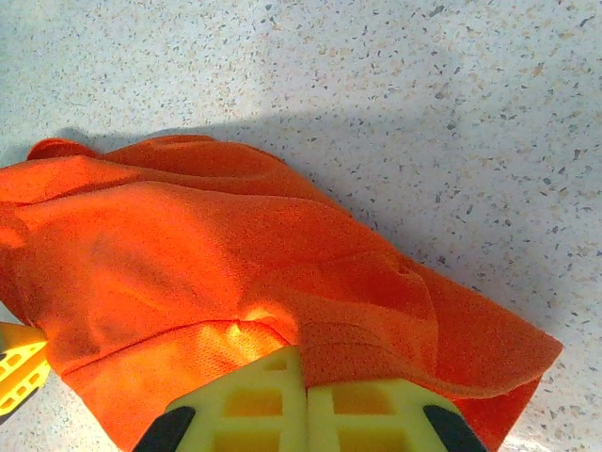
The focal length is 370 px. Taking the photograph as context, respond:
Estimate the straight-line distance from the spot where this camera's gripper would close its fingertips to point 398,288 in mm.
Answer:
67

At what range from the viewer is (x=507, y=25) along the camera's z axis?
173mm

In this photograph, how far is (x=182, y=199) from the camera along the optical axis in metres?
0.185

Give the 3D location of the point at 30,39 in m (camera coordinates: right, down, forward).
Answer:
(-0.281, -0.197, 0.377)

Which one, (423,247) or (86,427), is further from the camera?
(86,427)

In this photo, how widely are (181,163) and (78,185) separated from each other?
0.309 feet

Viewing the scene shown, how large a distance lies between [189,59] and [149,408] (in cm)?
23.3

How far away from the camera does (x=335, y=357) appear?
0.079 meters

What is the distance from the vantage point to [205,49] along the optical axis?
263 millimetres

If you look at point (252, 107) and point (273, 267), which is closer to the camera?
point (273, 267)

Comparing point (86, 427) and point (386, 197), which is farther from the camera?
point (86, 427)

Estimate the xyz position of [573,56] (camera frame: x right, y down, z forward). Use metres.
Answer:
(0.120, -0.077, 0.161)

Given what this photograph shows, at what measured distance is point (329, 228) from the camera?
0.522 feet

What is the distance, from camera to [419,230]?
0.633 feet

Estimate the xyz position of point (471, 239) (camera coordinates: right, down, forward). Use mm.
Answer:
(84, 5, 181)

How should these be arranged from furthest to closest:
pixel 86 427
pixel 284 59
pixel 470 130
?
pixel 86 427 → pixel 284 59 → pixel 470 130

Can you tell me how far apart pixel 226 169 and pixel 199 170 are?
0.021 m

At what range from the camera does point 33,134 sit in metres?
0.376

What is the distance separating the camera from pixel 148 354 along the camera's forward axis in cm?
18.7

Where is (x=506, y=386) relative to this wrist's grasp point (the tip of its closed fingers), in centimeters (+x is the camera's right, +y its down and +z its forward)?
(7.2, 2.2, 3.9)

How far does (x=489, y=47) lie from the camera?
6.95 inches

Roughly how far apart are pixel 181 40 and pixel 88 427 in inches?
13.50

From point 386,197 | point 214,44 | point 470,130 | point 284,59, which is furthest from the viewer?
point 214,44

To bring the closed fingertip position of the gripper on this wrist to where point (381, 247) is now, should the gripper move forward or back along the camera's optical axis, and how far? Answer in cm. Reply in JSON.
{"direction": "forward", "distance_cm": 7.0}

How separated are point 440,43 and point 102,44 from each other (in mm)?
289

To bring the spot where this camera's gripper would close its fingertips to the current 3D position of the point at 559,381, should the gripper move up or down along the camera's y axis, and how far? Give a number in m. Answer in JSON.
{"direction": "down", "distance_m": 0.034}

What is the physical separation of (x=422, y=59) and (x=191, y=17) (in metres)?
0.178
